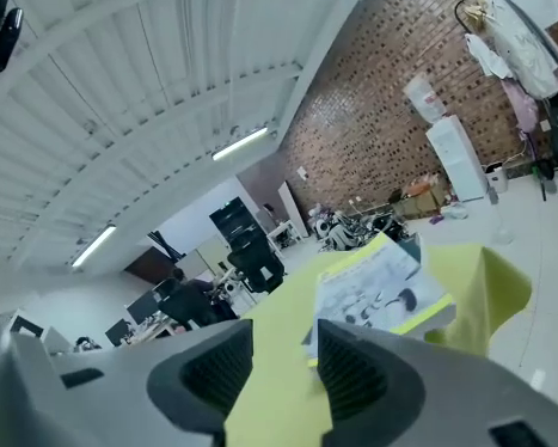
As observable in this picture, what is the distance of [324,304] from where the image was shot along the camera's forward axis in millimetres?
301

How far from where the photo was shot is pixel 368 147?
244.9 centimetres

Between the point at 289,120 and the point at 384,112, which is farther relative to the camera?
the point at 289,120

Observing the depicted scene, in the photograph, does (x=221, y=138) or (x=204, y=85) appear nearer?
(x=204, y=85)

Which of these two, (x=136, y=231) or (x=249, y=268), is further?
(x=136, y=231)

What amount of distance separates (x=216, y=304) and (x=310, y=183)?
3367mm

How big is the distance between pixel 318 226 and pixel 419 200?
2.367 metres

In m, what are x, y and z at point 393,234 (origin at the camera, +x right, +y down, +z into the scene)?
(1.335, 0.120, 1.885)

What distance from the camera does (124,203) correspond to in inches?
113.67

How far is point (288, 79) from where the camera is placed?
2847 mm

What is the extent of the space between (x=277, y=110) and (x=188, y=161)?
2.200 metres

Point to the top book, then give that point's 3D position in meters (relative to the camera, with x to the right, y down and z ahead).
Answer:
(380, 285), at (0.154, 0.092, 0.242)

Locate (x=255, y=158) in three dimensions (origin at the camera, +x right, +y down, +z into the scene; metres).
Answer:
(-0.595, -1.624, 4.373)

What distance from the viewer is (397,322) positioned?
0.547ft

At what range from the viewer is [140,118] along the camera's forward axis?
1.755 meters

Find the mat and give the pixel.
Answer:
[273,422]

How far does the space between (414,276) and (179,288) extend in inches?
84.57

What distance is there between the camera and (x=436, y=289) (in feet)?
0.522

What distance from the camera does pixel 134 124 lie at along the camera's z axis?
176.0 centimetres
